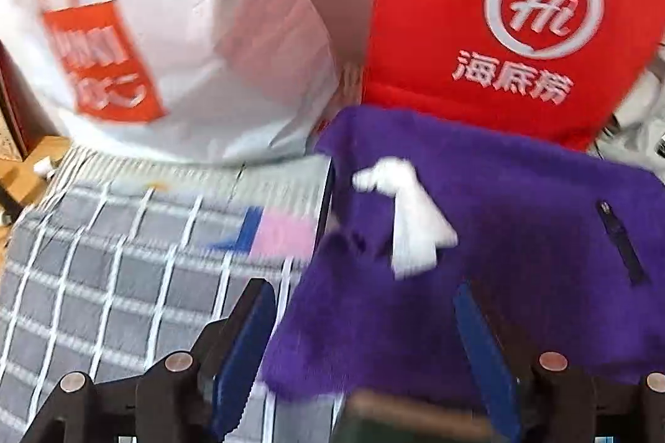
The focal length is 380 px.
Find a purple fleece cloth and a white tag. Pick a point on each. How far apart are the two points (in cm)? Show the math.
Purple fleece cloth: at (527, 274), depth ≈ 27.2 cm
White tag: at (409, 219), depth ≈ 26.2 cm
Difference in the image plane ≈ 10.5 cm
Depth difference = 27.2 − 26.2 = 1.0 cm
Total distance = √(difference in the image plane² + depth difference²) = √(10.5² + 1.0²) = 10.5 cm
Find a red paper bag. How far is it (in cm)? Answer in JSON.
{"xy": [527, 7], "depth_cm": 21.8}
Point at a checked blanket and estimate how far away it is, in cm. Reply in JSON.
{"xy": [123, 287], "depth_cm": 22.4}
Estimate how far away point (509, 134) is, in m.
0.310
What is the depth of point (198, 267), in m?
0.244
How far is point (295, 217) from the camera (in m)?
0.279
